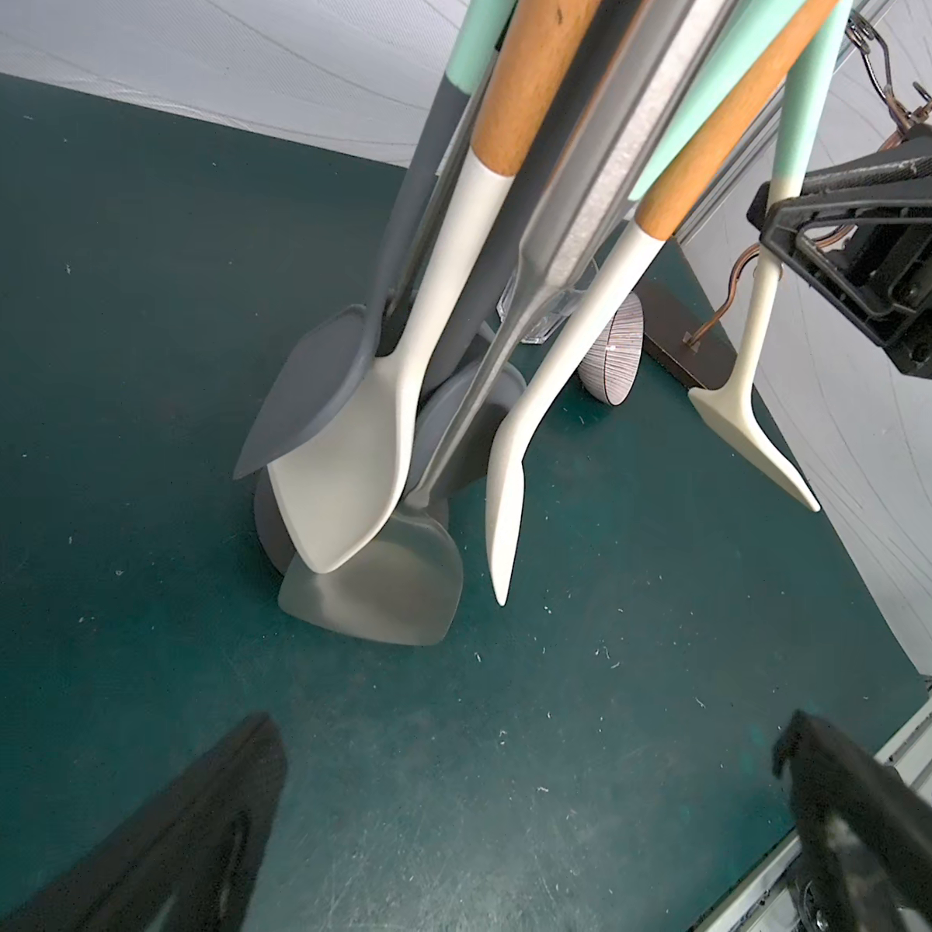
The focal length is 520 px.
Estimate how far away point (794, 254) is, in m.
0.194
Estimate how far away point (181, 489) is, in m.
0.335
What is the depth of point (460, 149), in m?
0.152
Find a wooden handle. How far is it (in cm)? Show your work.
Location: (530, 72)
Endpoints: (497, 62), (556, 90)
Span in the image = √((556 - 497)² + (90 - 62)²) = 65 px
Real span ≈ 1.5 cm
Distance from the camera = focal length × real span / span in the image = 520 × 1.5 / 65 = 12.0 cm
